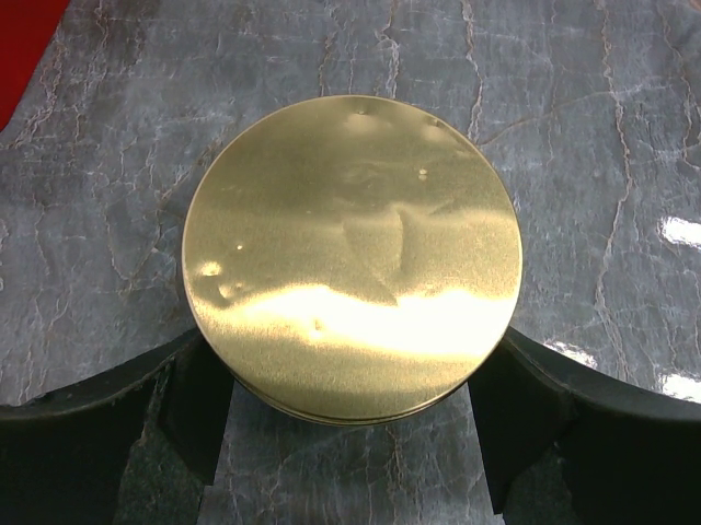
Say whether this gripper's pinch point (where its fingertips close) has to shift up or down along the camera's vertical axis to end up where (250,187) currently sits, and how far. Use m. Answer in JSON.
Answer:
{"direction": "up", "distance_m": 0.037}

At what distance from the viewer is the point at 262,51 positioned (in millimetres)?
194

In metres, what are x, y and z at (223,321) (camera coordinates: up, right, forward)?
(-0.013, -0.030, 0.095)

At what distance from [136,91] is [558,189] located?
0.187 metres

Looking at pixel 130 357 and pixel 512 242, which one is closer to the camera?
pixel 512 242

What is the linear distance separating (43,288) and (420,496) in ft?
0.512

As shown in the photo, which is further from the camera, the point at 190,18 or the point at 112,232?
the point at 190,18

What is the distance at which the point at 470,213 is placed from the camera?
105 mm

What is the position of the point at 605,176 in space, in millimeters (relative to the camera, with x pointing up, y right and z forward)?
(39, 110, 188)

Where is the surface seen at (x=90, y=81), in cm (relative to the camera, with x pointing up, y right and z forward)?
(7.9, -11.6, 18.4)

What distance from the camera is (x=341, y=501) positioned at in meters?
0.145

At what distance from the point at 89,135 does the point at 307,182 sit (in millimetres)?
127

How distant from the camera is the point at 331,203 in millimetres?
103

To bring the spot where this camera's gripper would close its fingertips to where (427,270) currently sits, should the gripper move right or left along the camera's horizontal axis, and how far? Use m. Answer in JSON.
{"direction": "right", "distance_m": 0.018}

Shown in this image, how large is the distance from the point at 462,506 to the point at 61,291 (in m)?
0.164

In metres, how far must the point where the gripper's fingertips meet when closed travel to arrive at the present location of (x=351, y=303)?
0.053

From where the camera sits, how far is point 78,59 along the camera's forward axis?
0.187 m

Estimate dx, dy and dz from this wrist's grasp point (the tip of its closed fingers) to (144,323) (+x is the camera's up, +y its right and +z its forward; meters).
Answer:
(-0.003, -0.077, 0.008)

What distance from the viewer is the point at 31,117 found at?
0.177 meters

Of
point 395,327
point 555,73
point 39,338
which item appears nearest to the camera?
point 395,327

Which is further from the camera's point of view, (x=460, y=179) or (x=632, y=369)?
(x=632, y=369)

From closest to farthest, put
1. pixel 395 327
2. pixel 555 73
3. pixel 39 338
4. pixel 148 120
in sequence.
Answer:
pixel 395 327, pixel 39 338, pixel 148 120, pixel 555 73

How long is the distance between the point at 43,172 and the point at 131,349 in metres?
0.083

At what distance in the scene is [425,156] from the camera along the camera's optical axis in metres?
0.109

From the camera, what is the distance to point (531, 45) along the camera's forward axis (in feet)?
0.677

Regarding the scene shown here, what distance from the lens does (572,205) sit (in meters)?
0.183

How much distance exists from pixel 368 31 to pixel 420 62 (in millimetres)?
29
